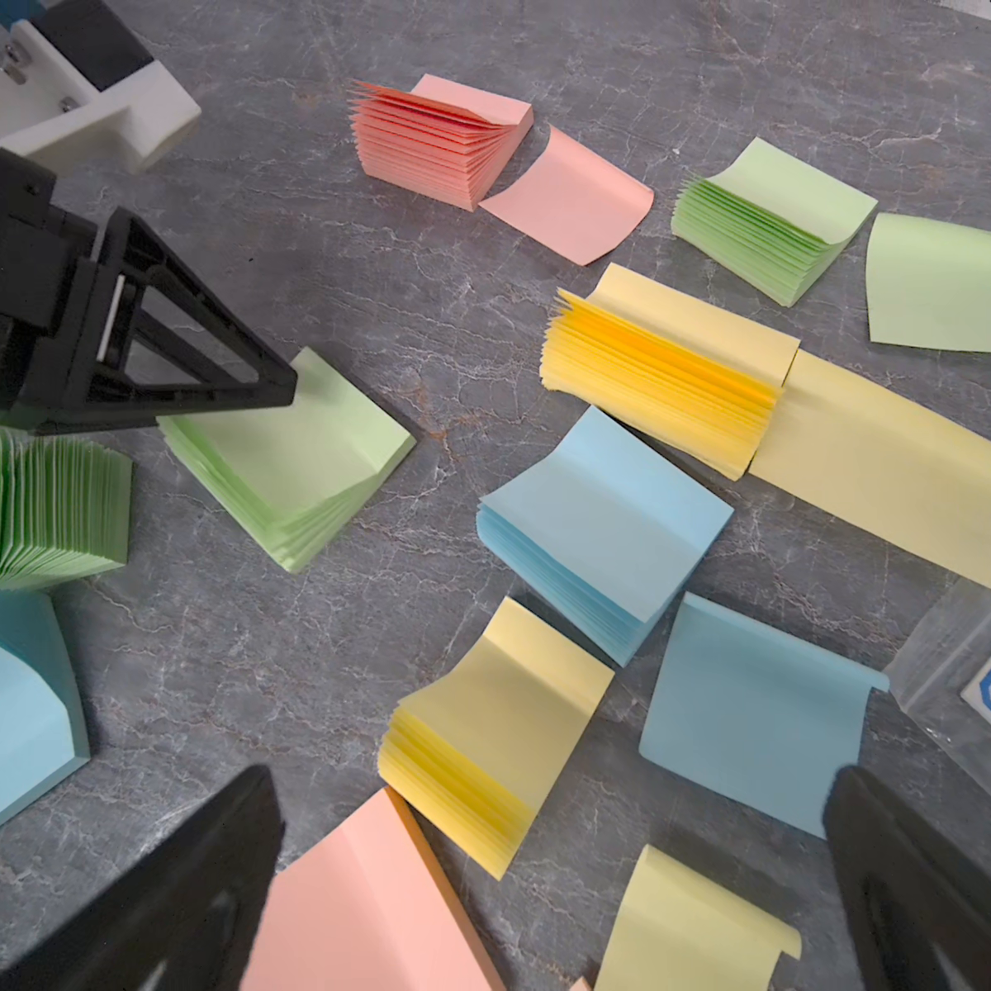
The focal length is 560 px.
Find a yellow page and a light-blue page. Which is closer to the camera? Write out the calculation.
Yellow page: pixel (863, 452), depth ≈ 25.5 cm
Light-blue page: pixel (759, 699), depth ≈ 21.5 cm
Comparison: 21.5 < 25.5
Closer to the camera: light-blue page
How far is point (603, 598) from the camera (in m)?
0.202
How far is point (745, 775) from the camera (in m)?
0.207
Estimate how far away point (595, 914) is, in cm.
19.9
